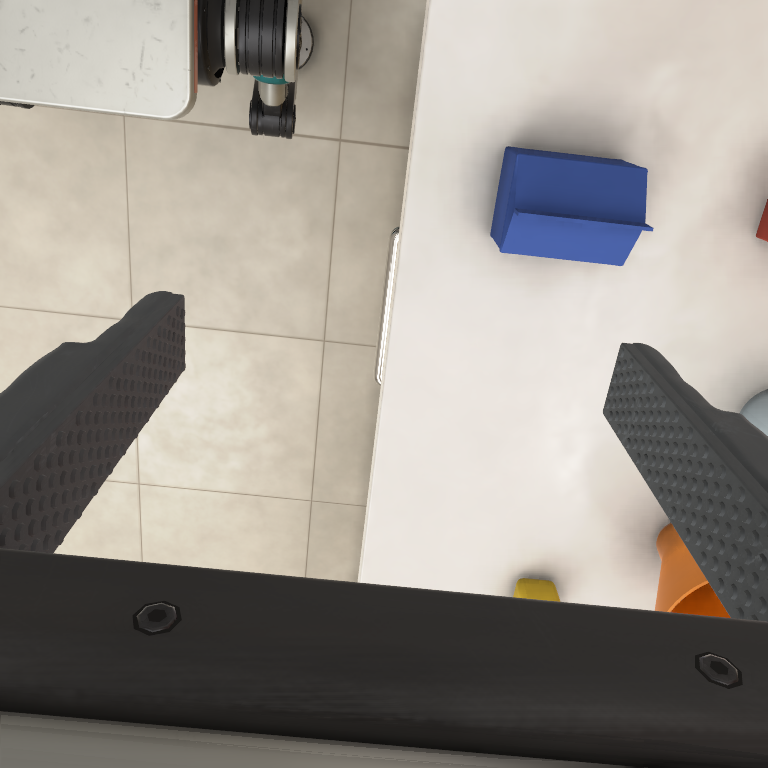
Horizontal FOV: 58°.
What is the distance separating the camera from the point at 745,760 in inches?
2.46

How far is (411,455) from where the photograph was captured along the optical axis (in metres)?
0.54

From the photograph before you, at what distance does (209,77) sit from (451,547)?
22.78 inches

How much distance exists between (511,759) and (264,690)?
0.075ft

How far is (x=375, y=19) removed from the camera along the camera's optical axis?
3.937 feet

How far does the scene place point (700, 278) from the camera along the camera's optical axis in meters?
0.48

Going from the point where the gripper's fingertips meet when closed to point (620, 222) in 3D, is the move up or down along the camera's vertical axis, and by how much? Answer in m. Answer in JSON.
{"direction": "up", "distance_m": 0.084}

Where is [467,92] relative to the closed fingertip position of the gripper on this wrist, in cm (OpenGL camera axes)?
(4.8, 17.6, -22.9)

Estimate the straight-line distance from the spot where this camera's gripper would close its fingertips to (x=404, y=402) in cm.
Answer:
31.9

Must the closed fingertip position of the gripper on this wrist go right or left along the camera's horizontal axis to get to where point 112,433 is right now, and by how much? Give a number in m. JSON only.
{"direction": "left", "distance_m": 0.065}

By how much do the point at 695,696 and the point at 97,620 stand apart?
6.0 centimetres

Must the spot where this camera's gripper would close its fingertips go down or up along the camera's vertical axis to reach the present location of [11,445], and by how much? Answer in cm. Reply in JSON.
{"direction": "down", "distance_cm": 1.9}

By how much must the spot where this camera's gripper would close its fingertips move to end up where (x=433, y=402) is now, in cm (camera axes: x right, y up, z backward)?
(3.3, -2.3, -31.7)

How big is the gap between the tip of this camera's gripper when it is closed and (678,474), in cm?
8.5

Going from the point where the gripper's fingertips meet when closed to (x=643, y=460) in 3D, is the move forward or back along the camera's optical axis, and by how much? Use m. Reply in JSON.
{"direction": "back", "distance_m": 0.029}

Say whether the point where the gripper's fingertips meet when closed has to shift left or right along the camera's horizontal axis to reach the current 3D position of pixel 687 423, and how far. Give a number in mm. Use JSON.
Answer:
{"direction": "right", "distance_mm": 65}

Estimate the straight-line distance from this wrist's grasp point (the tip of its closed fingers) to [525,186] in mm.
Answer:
236

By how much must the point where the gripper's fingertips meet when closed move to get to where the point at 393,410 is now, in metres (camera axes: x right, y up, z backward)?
(0.002, -0.029, -0.320)

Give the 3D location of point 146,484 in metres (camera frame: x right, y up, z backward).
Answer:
(-0.549, -0.232, -1.592)

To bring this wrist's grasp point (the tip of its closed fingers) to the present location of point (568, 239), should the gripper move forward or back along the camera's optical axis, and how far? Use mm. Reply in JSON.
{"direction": "forward", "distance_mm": 209}
